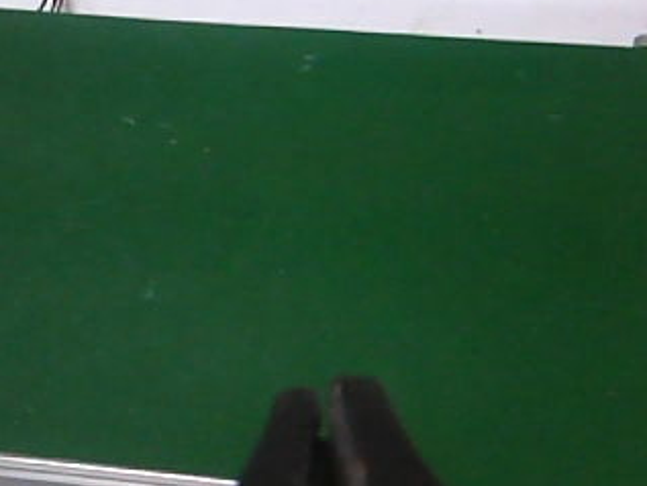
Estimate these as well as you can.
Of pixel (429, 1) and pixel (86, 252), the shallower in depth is pixel (86, 252).
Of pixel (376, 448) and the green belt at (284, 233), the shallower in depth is pixel (376, 448).
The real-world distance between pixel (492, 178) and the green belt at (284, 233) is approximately 6.3 cm.
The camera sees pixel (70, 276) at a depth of 29.1 cm.
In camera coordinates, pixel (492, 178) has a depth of 29.5 cm.
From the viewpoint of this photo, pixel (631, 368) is 26.8 cm away.
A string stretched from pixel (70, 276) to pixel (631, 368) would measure 15.7 cm.
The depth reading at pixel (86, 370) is 27.8 cm.
